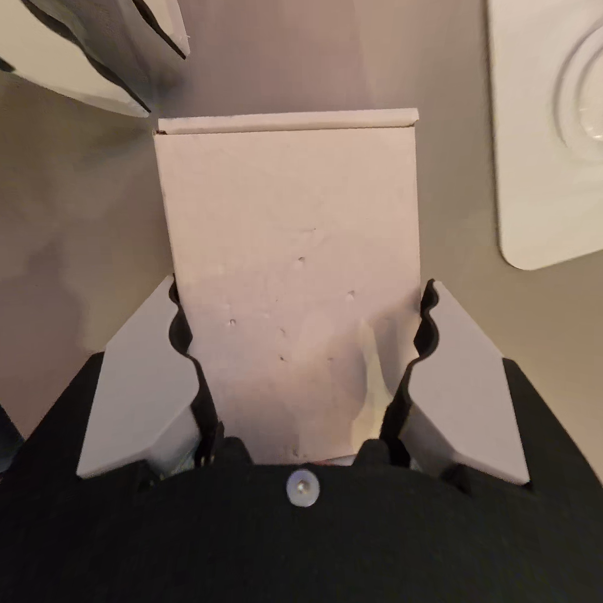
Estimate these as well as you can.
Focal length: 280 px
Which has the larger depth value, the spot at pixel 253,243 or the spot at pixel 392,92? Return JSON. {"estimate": "spot at pixel 392,92"}
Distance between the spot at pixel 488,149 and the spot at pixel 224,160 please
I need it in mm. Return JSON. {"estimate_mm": 200}
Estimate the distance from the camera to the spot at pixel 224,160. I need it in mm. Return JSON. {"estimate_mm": 105}
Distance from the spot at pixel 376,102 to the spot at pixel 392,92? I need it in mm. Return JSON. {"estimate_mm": 12}
